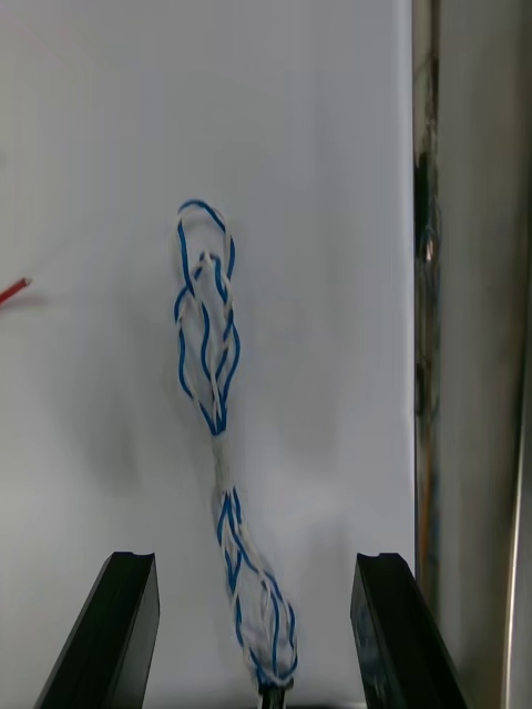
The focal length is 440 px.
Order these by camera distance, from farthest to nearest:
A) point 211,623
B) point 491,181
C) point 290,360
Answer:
point 211,623
point 290,360
point 491,181

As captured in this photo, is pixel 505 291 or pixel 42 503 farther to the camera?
pixel 42 503

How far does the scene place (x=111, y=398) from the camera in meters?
0.117

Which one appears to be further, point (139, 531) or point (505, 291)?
point (139, 531)

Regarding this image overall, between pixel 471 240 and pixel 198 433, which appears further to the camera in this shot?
pixel 198 433

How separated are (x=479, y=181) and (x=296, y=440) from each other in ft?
0.256

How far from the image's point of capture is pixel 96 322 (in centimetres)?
11.2

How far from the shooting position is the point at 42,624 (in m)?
0.135

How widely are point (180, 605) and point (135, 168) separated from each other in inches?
5.01

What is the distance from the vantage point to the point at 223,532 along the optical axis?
0.427ft

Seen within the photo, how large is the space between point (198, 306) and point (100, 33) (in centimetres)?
6.4

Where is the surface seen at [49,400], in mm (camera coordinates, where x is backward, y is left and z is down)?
(-117, 55, 12)

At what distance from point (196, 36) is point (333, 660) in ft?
0.606

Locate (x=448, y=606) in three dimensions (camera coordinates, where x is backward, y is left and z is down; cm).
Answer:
(-13.2, -5.9, 7.7)

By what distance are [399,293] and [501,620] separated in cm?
8.8

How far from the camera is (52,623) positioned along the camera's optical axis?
0.135m

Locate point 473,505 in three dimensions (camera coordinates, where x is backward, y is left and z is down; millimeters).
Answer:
(-114, -57, 40)

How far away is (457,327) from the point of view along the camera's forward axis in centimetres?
10.8

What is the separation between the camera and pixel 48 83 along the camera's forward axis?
0.097 m

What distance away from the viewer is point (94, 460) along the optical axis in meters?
0.122

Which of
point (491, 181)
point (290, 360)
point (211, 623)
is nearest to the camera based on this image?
point (491, 181)

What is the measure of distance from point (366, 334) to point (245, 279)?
3.5 cm

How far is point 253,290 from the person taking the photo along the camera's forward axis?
112mm
